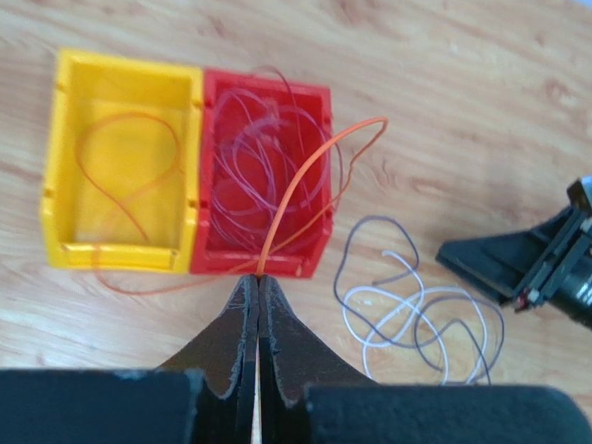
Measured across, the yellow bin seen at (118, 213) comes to 5 inches.
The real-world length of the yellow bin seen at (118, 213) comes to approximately 7 inches.
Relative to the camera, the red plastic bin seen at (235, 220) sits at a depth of 18 inches.
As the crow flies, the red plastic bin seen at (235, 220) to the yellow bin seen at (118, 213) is 5 inches.
